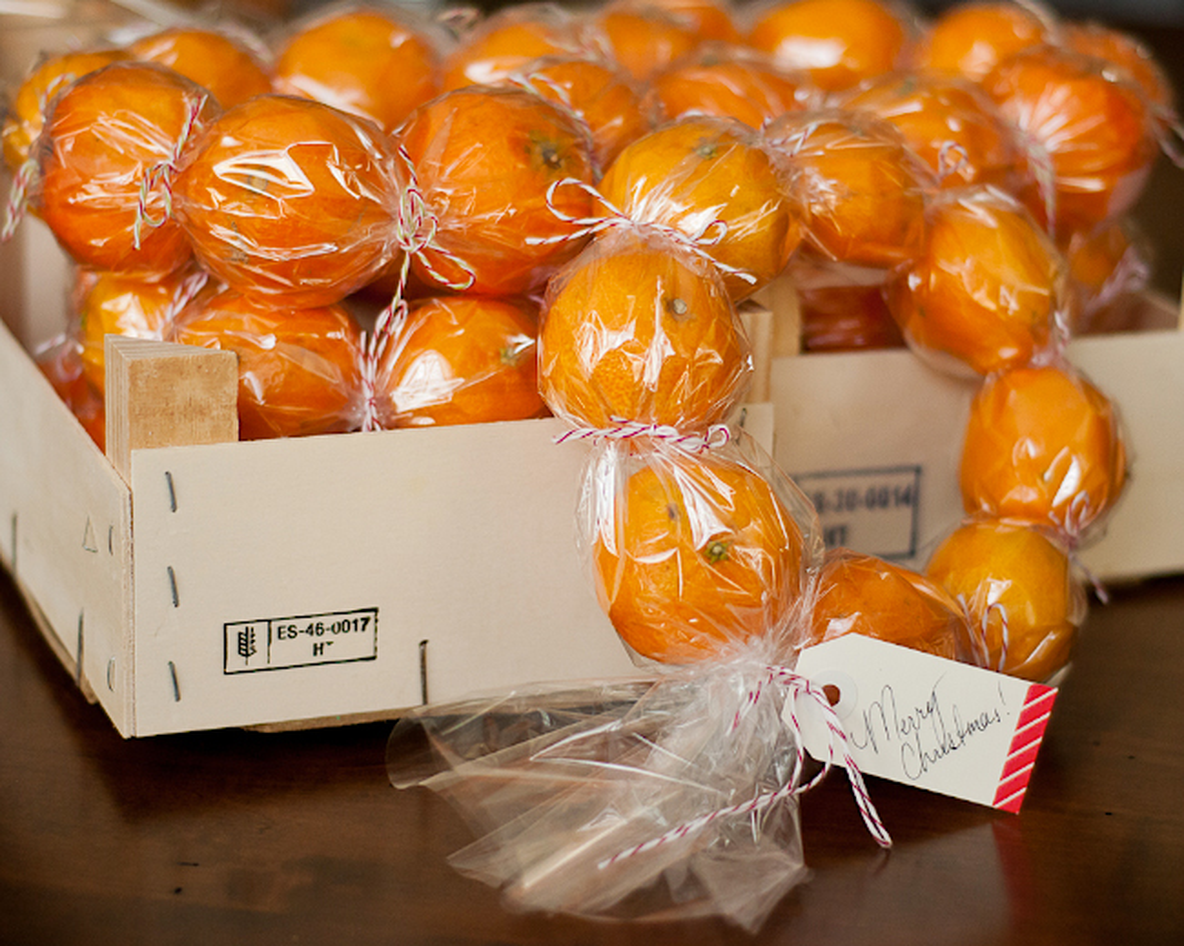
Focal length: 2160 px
> depth of the twine bow at x=795, y=777
About 24.6 inches
> Give me the depth of the tangerine at x=290, y=201.
About 24.8 inches
> What's the distance from my viewpoint to the white gift tag at x=928, y=719?
About 24.8 inches
> How much distance separates the camera from the es-46-0017 label at x=301, y=640?
About 25.9 inches
